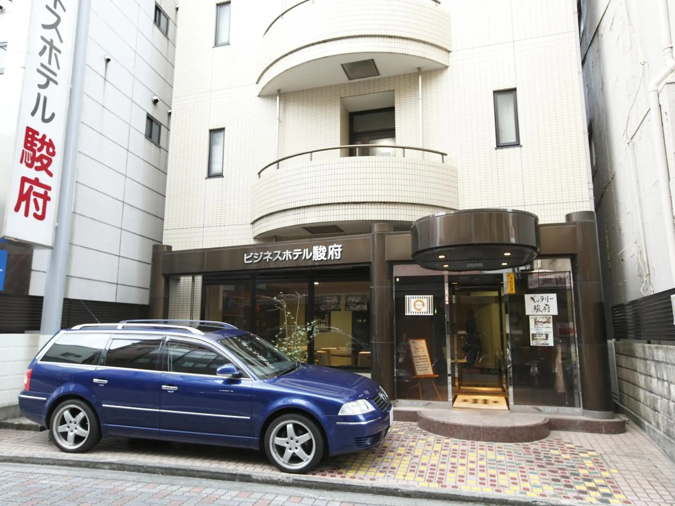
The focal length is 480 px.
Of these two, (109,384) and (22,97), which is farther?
(22,97)

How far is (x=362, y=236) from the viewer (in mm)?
9870

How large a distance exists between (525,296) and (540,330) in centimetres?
67

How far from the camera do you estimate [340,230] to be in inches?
460

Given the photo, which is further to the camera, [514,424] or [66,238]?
[66,238]

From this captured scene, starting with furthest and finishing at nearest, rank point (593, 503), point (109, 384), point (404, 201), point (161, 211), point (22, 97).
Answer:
point (161, 211) > point (404, 201) > point (22, 97) > point (109, 384) > point (593, 503)

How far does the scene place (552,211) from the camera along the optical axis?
10.1 m

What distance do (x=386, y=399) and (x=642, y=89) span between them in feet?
21.6

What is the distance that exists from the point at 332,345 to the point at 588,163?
6.70 meters

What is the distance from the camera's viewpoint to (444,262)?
8.86 m

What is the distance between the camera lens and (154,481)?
5897mm

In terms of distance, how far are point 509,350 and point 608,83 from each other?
21.3ft

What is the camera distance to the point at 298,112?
490 inches

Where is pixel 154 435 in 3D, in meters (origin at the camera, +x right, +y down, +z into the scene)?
(-2.50, 2.49, 6.50)

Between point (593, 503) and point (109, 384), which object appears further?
point (109, 384)

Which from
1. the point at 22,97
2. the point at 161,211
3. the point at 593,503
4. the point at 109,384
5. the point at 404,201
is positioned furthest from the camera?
the point at 161,211

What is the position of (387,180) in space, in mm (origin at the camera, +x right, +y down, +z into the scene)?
(1070, -1572, 10389)

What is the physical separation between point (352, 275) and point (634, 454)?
6.12 metres

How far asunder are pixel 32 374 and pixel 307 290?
581 cm

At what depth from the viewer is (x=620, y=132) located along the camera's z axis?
32.3ft

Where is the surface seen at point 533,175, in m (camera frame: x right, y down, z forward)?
(4.15, -1.63, 10.27)

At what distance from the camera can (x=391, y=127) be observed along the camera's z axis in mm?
12489

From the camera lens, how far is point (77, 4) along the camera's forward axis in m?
9.80
